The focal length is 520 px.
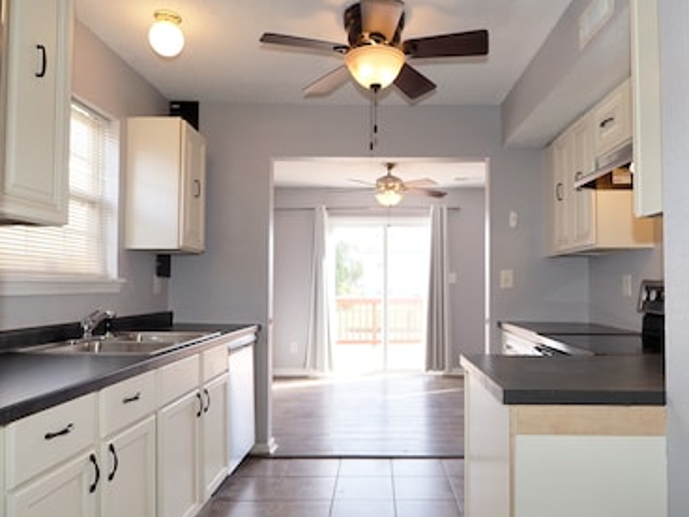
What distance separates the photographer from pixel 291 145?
3721 millimetres

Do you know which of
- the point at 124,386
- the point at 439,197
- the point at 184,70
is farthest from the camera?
the point at 439,197

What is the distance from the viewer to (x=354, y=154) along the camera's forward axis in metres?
3.69

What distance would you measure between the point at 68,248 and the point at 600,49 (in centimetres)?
265

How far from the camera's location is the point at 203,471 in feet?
8.57

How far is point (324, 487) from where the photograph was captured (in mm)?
3032

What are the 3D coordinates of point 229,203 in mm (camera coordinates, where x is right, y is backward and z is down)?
(-803, -3750, -390)

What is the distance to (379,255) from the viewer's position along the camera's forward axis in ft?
22.3

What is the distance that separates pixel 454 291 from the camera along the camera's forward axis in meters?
6.57

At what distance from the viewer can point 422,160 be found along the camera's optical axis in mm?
3705

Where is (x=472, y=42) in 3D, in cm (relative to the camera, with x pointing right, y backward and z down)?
(54, -214, -89)

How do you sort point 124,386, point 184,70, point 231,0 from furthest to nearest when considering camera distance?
1. point 184,70
2. point 231,0
3. point 124,386

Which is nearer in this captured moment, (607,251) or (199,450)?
(199,450)

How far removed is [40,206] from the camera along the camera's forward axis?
5.97ft

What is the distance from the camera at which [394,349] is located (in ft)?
22.3

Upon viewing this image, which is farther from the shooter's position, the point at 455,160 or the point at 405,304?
the point at 405,304

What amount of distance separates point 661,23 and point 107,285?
2775 millimetres

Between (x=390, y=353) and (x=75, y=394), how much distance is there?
216 inches

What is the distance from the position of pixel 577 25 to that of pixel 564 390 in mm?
1754

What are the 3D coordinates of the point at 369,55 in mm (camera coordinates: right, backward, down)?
(110, -2131, -828)

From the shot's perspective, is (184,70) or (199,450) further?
(184,70)

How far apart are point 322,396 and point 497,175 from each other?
2.98 metres

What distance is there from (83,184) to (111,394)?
159 centimetres
